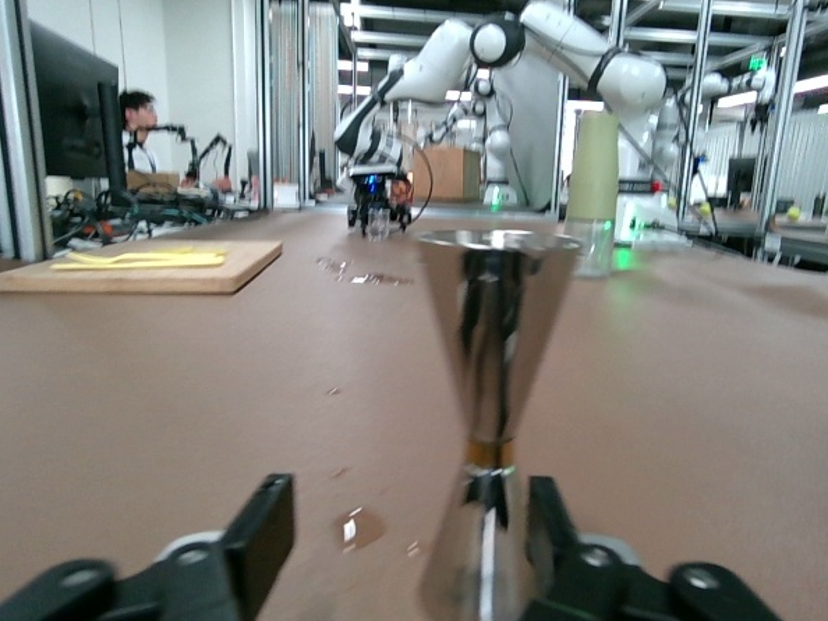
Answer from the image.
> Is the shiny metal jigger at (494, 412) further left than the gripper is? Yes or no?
no
